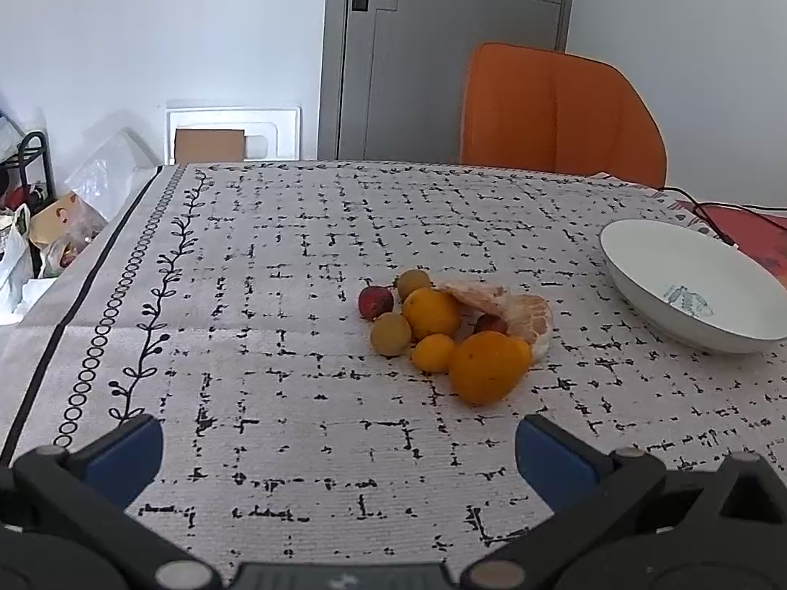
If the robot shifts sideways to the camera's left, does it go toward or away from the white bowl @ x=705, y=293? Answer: away from
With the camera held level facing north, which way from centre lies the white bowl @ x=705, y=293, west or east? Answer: east
